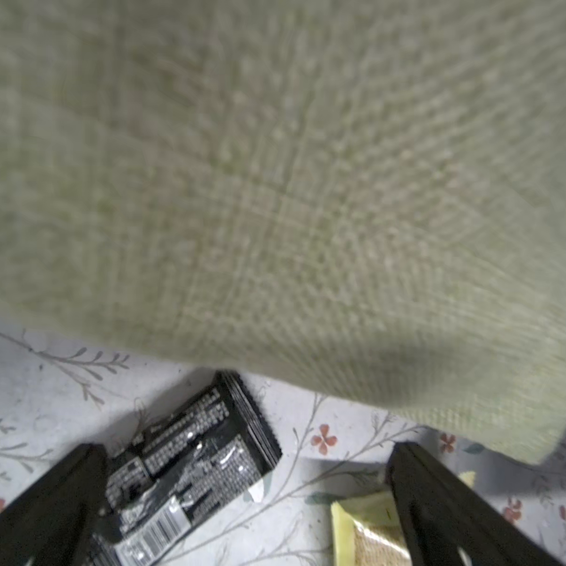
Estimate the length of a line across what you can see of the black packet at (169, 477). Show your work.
True size ≈ 4.3 cm
Endpoints: (136, 436), (204, 521)
Size in the image = √((204 − 136)² + (521 − 436)²) = 109 px
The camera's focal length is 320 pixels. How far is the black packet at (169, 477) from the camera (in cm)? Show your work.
Distance = focal length × true size ÷ size in the image = 320 × 4.3 ÷ 109 = 12.6 cm
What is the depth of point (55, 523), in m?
0.075
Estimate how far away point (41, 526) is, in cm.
6.9
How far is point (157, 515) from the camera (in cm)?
12.2
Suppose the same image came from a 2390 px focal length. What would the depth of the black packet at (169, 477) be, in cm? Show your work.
Distance = focal length × true size ÷ size in the image = 2390 × 4.3 ÷ 109 = 94.3 cm
